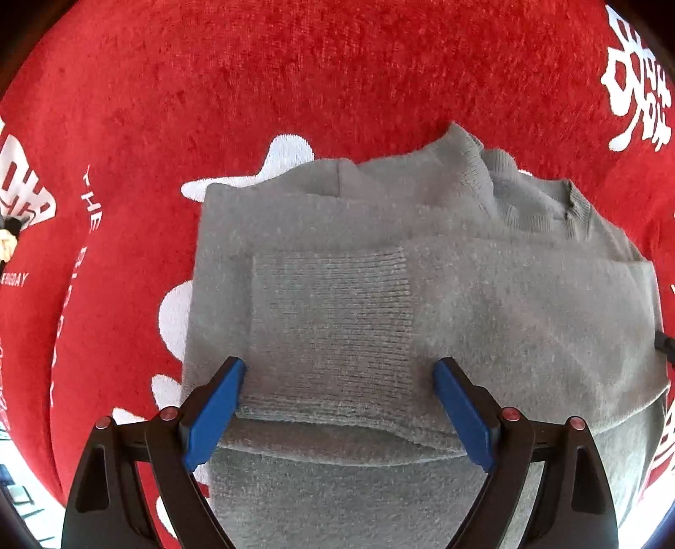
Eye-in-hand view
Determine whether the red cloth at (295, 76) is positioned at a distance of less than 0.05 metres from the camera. no
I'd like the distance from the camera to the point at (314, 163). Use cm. That's 16.7 centimetres.
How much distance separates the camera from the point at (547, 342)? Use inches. Approximately 4.3 inches.
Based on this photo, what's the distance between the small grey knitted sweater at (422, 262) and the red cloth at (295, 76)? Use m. 0.143 metres
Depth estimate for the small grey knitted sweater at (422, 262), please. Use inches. 4.9 inches, roughly.
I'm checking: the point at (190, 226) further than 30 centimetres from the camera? no
